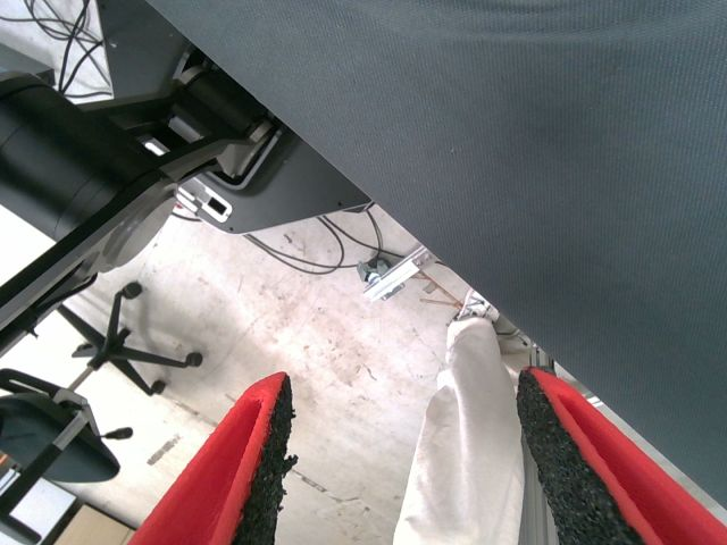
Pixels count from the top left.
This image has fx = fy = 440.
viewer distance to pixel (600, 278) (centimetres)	17.7
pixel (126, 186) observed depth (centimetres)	42.2
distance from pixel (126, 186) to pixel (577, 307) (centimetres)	41.2
